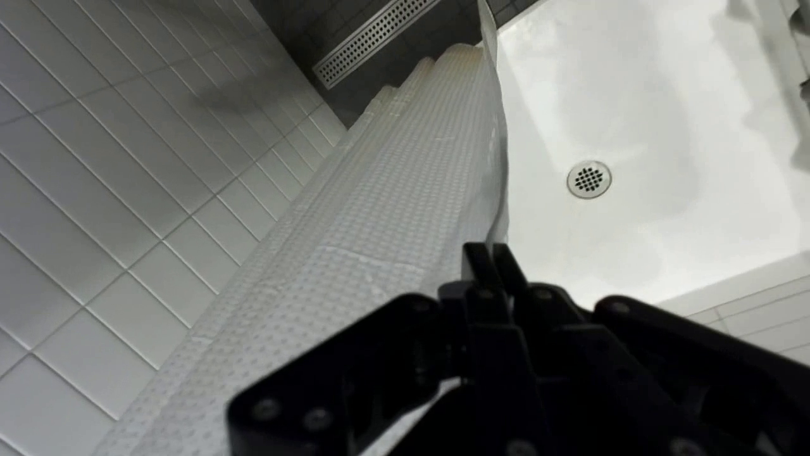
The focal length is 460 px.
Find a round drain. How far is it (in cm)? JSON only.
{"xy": [589, 178], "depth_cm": 128.3}
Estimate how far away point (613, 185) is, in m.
1.28
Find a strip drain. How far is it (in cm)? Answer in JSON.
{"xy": [373, 41], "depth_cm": 120.1}
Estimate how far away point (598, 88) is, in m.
1.16
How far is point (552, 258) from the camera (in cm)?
143.8
